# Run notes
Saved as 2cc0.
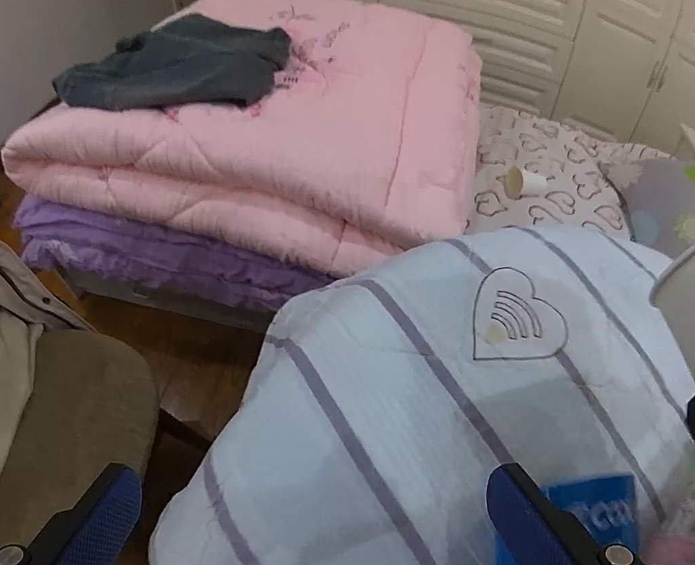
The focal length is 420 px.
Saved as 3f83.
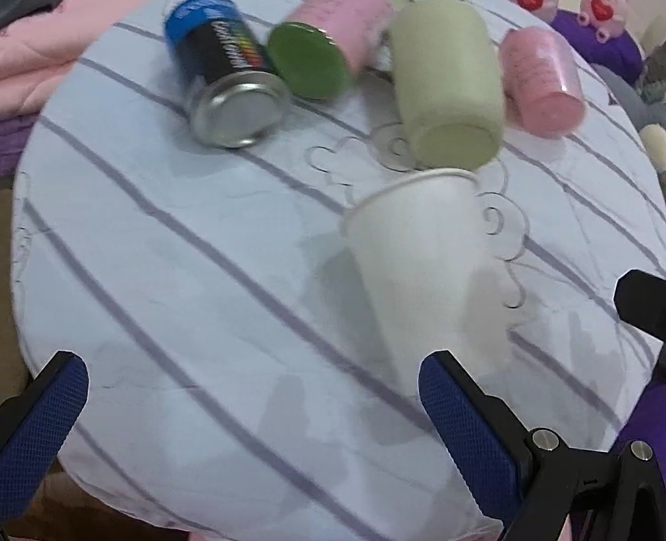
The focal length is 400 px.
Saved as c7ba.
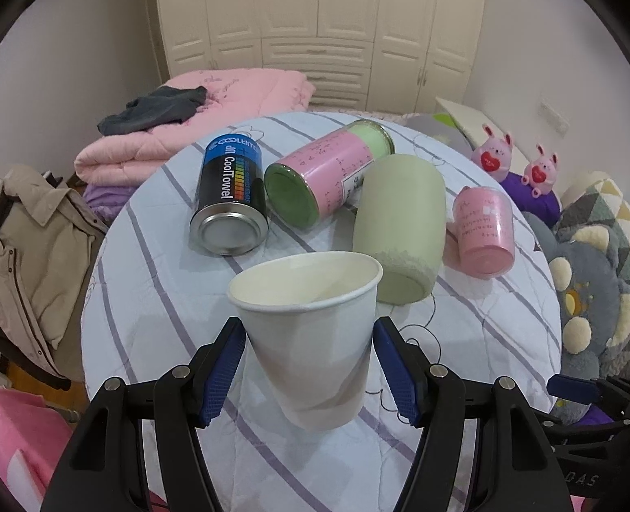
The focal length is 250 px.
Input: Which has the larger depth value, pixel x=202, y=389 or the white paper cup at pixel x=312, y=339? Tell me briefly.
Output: The white paper cup at pixel x=312, y=339, I'd say.
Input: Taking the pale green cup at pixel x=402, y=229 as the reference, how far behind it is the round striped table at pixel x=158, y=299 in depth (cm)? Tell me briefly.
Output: The gap is 2.4 cm.
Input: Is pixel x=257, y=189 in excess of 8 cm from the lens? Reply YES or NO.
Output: YES
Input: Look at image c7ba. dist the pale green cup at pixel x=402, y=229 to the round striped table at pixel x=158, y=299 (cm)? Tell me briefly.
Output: Best guess: 19.8 cm.
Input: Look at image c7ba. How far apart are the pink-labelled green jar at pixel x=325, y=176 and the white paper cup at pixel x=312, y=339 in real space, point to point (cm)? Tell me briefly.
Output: The distance is about 14.1 cm.
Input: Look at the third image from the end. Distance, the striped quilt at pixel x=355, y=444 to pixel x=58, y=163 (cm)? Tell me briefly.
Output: Looks like 85.5 cm.
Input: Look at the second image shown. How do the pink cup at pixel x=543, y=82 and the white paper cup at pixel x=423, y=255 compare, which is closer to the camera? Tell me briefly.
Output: Looks like the white paper cup.
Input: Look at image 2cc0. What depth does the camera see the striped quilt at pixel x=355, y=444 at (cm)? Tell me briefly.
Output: The depth is 18.4 cm.
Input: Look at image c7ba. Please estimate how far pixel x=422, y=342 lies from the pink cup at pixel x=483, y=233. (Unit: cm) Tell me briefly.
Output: Just about 10.4 cm.
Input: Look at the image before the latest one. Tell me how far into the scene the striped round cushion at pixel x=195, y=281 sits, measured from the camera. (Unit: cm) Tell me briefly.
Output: 20.6 cm or so.
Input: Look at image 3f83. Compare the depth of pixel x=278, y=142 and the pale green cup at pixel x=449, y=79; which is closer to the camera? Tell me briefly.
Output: The pale green cup at pixel x=449, y=79 is nearer.
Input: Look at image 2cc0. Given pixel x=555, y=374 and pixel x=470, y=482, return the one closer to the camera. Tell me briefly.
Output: Looks like pixel x=470, y=482.
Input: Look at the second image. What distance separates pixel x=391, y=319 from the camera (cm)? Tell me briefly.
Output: Depth: 17.4 cm.
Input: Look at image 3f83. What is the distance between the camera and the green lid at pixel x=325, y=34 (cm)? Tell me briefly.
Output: Roughly 21.5 cm.
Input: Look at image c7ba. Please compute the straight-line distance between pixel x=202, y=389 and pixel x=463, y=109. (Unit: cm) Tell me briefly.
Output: About 179.7 cm.
